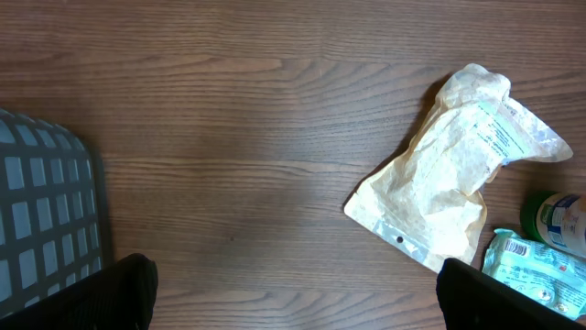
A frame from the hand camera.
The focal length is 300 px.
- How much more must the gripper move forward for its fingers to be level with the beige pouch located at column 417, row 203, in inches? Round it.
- 8 in.
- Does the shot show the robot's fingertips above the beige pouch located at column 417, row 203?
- No.
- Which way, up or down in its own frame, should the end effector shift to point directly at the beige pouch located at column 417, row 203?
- Move the gripper down.
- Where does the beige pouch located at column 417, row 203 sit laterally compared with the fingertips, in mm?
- 139 mm to the right, approximately.
